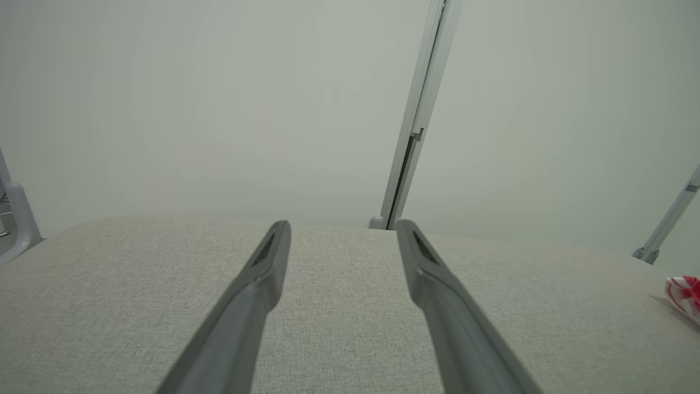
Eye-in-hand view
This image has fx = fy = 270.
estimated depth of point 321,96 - 0.641 m.
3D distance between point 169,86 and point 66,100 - 0.244 m.
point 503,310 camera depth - 0.305 m.
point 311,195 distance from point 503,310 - 0.550 m.
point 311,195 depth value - 0.749 m.
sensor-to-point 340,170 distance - 0.727 m.
